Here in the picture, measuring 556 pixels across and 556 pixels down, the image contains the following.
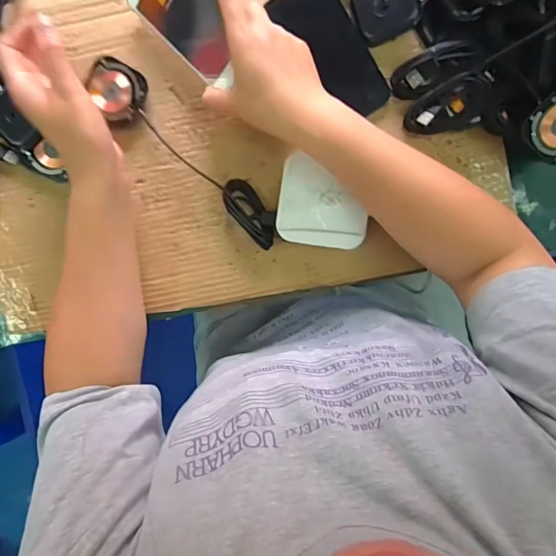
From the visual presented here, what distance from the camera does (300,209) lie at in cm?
38.6

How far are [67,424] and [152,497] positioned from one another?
118 millimetres

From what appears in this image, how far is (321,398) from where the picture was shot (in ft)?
1.021

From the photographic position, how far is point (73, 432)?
0.318 m

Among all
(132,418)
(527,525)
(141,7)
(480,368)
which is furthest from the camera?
(141,7)

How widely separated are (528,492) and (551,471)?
0.018 meters

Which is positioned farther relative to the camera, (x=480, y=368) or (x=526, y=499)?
(x=480, y=368)

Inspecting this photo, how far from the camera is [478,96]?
376 millimetres

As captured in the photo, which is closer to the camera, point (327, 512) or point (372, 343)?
point (327, 512)

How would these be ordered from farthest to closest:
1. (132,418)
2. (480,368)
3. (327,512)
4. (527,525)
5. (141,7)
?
(141,7) → (132,418) → (480,368) → (327,512) → (527,525)

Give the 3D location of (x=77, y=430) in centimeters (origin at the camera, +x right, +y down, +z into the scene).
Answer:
(-16.4, 12.5, 31.8)

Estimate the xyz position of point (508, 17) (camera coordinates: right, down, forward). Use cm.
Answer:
(21.0, -23.8, 35.6)

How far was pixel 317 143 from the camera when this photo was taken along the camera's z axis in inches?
13.43

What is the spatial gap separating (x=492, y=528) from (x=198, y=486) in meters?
0.178

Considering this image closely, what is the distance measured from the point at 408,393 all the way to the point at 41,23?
0.395 m

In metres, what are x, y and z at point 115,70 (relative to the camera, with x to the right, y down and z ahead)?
(-0.162, -0.207, 0.389)

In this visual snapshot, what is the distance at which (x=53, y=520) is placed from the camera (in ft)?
0.863

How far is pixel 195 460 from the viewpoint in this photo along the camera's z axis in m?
0.285

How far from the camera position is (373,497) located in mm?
238

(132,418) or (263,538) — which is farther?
(132,418)

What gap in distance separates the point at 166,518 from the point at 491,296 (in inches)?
11.58

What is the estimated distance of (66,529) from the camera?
0.249 metres

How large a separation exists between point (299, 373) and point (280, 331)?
0.137 m
